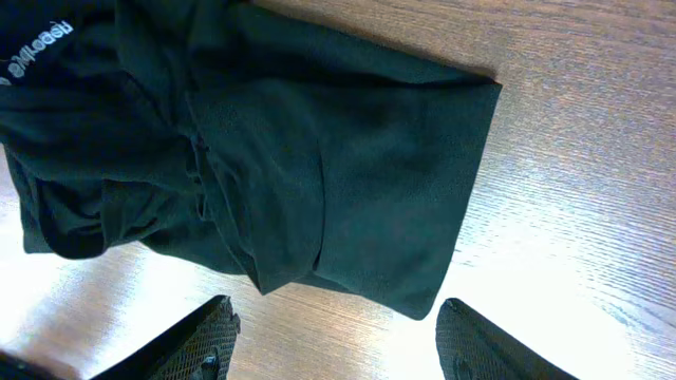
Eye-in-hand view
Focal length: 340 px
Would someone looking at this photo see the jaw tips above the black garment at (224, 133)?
no

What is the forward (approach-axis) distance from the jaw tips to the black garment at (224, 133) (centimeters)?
approximately 13.2 centimeters

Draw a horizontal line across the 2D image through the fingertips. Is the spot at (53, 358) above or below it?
below

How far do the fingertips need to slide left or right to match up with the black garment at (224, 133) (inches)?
left by 2.7 inches

